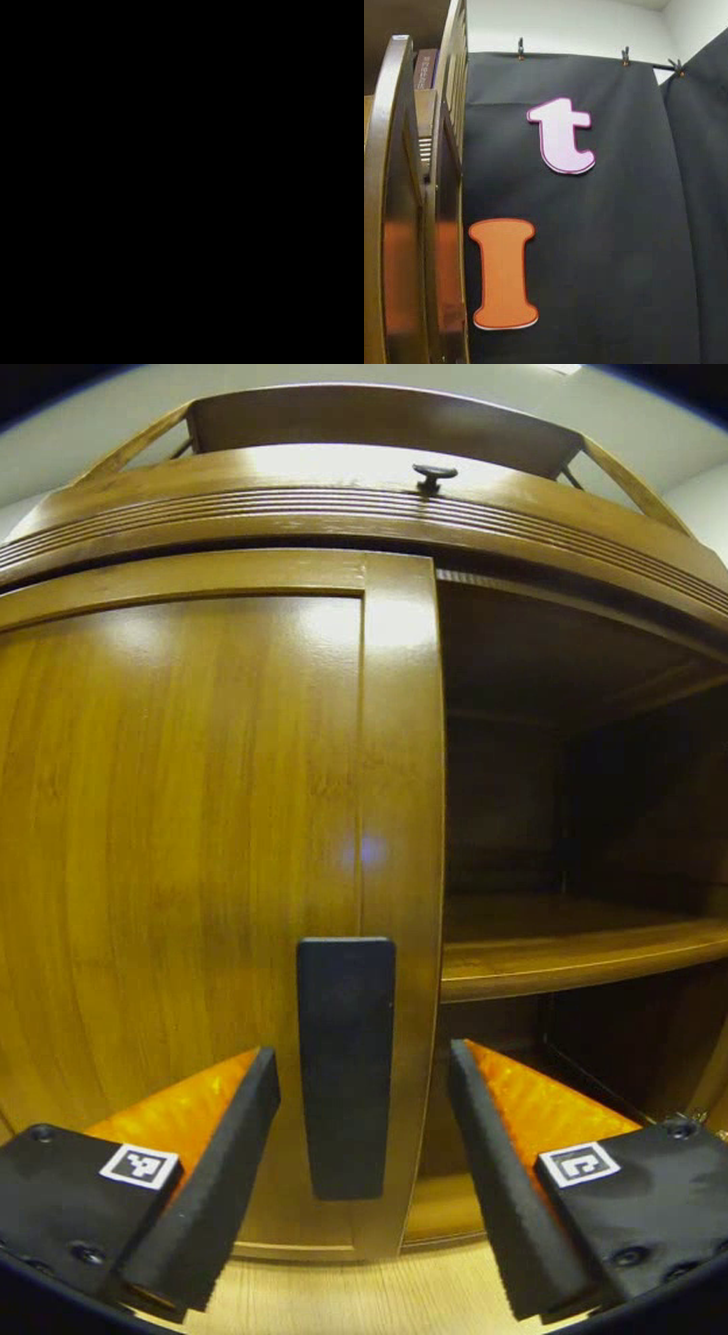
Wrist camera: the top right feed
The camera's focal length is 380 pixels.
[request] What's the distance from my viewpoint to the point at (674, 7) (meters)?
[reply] That's 2.338 m.
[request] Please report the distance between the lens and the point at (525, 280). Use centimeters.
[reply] I'd estimate 98.3 cm.
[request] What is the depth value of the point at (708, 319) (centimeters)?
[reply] Maybe 95.5 cm.
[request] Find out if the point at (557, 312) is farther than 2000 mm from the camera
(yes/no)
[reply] No
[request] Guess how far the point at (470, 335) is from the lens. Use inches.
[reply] Somewhere near 35.5 in.
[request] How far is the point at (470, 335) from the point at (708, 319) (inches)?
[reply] 27.5 in or so.
